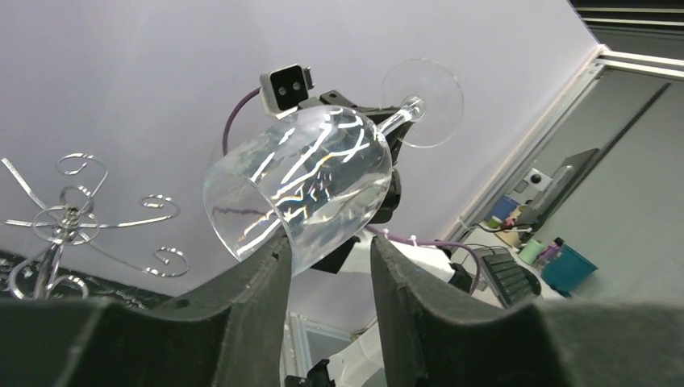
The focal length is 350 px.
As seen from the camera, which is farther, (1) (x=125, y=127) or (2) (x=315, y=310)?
(2) (x=315, y=310)

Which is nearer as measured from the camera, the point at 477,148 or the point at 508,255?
the point at 477,148

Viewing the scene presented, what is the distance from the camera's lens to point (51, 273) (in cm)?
37.1

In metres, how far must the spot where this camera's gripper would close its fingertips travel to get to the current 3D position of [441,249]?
0.46

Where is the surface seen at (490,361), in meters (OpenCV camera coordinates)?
(0.019, 0.021, 0.043)

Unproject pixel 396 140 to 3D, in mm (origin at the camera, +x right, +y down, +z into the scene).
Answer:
(51, -47, 294)

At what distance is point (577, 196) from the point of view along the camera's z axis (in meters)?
2.71

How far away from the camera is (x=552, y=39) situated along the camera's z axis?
0.71 m

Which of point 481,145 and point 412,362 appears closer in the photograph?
point 412,362

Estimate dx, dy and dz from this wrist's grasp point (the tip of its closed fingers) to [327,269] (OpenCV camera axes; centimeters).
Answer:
(-0.9, 7.5, 29.5)

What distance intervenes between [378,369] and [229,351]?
61.6 centimetres

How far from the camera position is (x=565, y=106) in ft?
2.51

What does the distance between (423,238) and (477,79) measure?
15.82 inches

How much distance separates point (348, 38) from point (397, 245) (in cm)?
35.7

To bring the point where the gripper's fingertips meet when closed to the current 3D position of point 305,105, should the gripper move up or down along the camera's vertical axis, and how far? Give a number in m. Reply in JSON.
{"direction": "up", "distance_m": 0.108}

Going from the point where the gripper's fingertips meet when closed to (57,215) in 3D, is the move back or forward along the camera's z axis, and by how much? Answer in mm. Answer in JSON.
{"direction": "forward", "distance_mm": 239}

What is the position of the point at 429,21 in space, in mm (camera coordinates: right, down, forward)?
(167, -312, 616)

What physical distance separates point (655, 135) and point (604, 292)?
120.1 centimetres

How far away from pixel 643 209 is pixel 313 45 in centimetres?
279.2

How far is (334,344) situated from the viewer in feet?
3.07

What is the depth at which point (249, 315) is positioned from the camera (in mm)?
77

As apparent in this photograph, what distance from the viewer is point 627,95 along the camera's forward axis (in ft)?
8.86

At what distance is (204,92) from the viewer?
1.958ft

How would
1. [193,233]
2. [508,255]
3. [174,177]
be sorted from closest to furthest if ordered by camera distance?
[174,177] < [193,233] < [508,255]

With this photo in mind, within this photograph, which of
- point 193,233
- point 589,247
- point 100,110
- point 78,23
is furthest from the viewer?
point 589,247

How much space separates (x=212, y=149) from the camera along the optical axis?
653mm

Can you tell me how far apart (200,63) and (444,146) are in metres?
0.52
